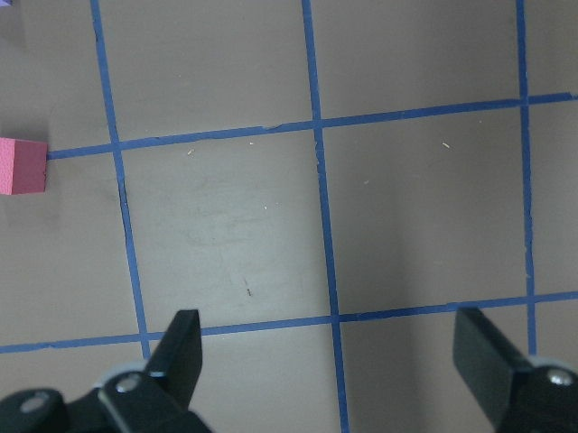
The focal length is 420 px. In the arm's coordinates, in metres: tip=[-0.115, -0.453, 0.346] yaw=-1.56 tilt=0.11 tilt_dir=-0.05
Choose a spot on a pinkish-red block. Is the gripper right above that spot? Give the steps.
Pinkish-red block: pixel (23, 158)
Spot straight below the gripper: (310, 218)
Error right in the picture ≈ -0.316 m
Error up in the picture ≈ 0.074 m
Picture right, in the arm's axes = (cos(yaw), sin(yaw)) = (cos(-1.56), sin(-1.56)) = (0.011, -1.000)
Picture up, in the arm's axes = (-sin(yaw), cos(yaw)) = (1.000, 0.011)
Move = error right × picture right + error up × picture up = -0.316 × (0.011, -1.000) + 0.074 × (1.000, 0.011) = (0.071, 0.317) m
Goal = tip + move = (-0.115, -0.453) + (0.071, 0.317) = (-0.044, -0.136) m
Distance to move = √(0.071² + 0.317²) = 0.325 m
Lined up (within 0.02 m)? 0.325 ≥ 0.02, so no
